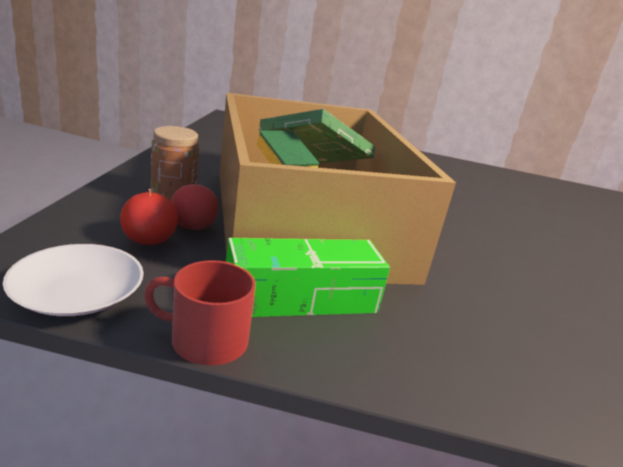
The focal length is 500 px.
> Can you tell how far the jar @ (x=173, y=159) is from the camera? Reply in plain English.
The jar @ (x=173, y=159) sits about 82.5 cm away.
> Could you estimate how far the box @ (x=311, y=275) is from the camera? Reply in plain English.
The box @ (x=311, y=275) sits about 62.5 cm away.
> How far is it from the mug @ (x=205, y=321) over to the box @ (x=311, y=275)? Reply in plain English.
15.8 cm or so.
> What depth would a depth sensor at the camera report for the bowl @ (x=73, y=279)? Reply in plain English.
Somewhere near 63.6 cm.
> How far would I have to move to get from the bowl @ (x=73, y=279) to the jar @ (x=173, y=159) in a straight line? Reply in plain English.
roughly 27.1 cm
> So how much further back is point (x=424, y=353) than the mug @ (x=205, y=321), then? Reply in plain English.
10.4 cm, approximately.
